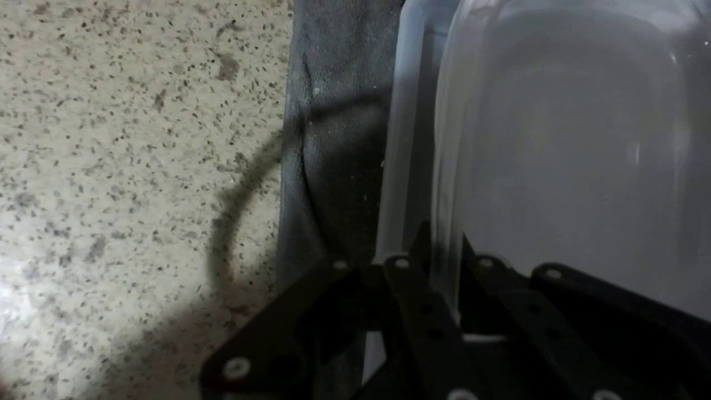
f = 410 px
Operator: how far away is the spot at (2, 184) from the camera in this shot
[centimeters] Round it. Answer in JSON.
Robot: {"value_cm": 23}
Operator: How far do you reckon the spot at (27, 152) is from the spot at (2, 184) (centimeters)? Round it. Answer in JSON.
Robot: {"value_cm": 2}
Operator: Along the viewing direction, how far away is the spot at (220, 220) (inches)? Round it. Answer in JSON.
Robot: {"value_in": 10}
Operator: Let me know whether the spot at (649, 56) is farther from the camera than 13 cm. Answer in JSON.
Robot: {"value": true}
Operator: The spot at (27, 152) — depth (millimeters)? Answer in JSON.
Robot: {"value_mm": 229}
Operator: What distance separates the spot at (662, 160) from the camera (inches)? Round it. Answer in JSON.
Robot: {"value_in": 9}
